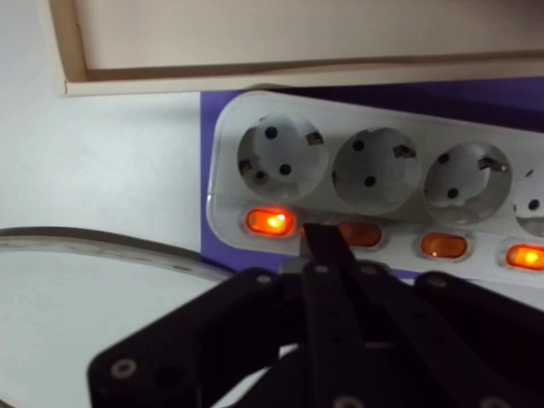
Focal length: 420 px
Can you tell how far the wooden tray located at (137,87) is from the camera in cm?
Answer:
around 19.2 cm
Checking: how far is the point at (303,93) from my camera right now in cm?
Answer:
around 20.7 cm
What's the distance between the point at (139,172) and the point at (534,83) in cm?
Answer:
around 20.9 cm
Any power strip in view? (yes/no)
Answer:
yes
